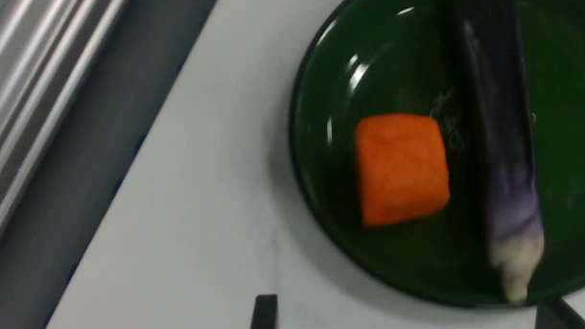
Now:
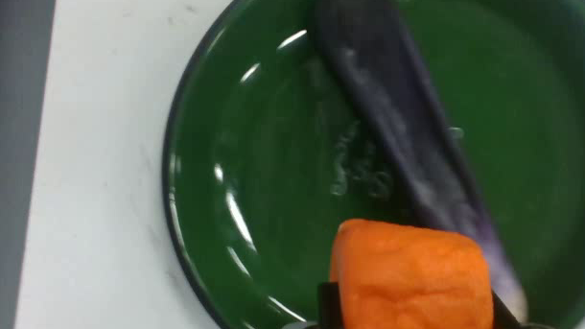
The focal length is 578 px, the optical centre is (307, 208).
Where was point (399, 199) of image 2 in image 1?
[469, 151]
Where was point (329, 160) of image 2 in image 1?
[423, 106]
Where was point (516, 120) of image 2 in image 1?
[580, 119]
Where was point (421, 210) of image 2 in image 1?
[487, 156]
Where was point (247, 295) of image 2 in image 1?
[327, 185]
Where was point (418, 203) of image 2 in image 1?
[486, 150]
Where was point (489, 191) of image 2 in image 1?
[542, 166]
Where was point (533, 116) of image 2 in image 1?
out of view
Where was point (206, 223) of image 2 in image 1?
[314, 121]
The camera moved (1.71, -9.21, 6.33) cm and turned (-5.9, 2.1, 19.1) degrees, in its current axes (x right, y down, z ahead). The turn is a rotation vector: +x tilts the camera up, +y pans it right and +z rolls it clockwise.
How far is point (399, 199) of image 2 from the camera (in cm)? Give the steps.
In image 1: (469, 151)
Lens distortion: small
Corrected for the turn = (469, 151) rotated by (5.9, -2.1, -19.1) degrees = (412, 45)
Parallax in y = 45 − 199 = -154 px
Pixels from centre = 45 − 208 = -163 px
Depth = (focal length × move down − pixels from centre × move ahead) / parallax = (578 × (-9.21) − (-163) × 6.33) / (-154) = (-5323.38 − (-1031.79)) / (-154) = -4291.59 / (-154) = 27.9 cm
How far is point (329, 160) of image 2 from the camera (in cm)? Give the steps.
In image 1: (423, 106)
Lens distortion: small
Corrected for the turn = (423, 106) rotated by (5.9, -2.1, -19.1) degrees = (354, 15)
Parallax in y = 15 − 160 = -145 px
Pixels from centre = 15 − 208 = -193 px
Depth = (focal length × move down − pixels from centre × move ahead) / parallax = (578 × (-9.21) − (-193) × 6.33) / (-145) = (-5323.38 − (-1221.69)) / (-145) = -4101.69 / (-145) = 28.3 cm
